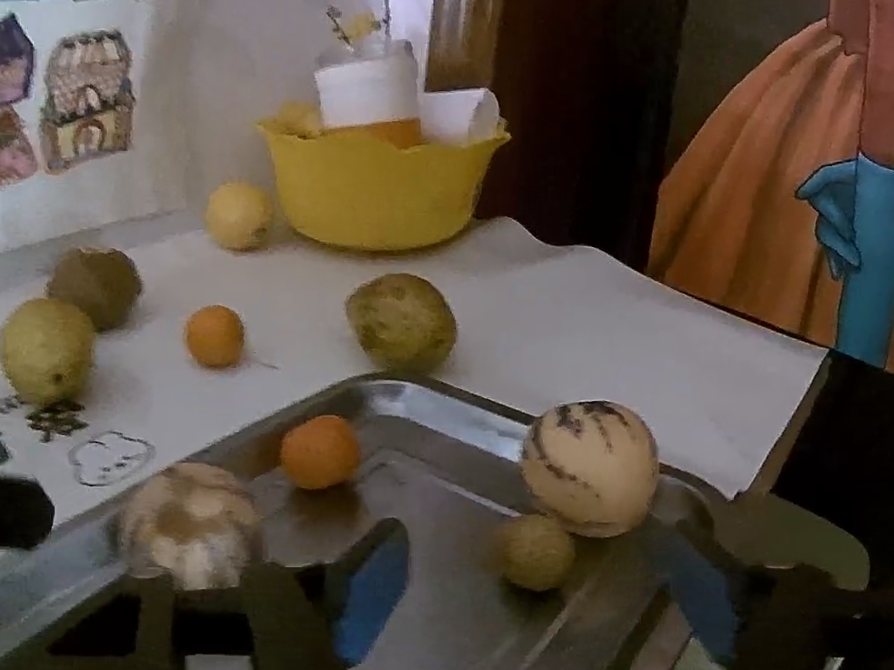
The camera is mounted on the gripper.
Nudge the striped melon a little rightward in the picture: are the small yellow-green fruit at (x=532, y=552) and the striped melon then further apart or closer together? closer together
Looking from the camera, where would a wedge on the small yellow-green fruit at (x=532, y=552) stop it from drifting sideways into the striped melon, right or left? left
